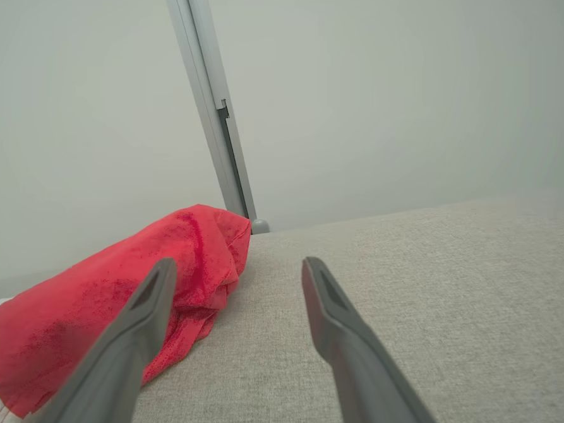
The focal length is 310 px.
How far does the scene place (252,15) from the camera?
55.2 centimetres

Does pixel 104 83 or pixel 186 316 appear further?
pixel 104 83

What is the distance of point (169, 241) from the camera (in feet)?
0.67

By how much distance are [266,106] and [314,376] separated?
20.66 inches

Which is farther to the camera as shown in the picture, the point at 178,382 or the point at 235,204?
the point at 235,204

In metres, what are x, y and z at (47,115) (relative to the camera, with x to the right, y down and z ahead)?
(-0.489, -0.203, 0.598)

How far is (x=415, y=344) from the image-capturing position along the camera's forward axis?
193mm

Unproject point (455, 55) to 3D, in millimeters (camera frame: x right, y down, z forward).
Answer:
(286, -259, 581)

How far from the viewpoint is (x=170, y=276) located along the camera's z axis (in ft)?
0.30

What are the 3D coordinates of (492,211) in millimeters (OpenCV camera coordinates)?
(207, 1, 341)

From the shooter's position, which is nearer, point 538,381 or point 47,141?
point 538,381

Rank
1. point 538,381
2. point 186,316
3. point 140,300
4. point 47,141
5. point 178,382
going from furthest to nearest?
point 47,141
point 186,316
point 178,382
point 538,381
point 140,300

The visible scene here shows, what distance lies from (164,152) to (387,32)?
0.46 m

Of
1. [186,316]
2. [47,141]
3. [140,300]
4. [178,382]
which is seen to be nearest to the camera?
[140,300]

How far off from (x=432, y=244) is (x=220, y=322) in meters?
0.20

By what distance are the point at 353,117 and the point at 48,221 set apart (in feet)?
2.41

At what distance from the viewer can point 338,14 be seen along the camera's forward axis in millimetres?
555

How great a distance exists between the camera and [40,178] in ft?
2.13

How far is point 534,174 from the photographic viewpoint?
0.67m

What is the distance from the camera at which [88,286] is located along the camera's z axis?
0.17 meters

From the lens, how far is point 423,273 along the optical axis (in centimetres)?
25.7

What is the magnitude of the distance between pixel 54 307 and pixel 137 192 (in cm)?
56.3

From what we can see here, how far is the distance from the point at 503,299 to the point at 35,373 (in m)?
0.30
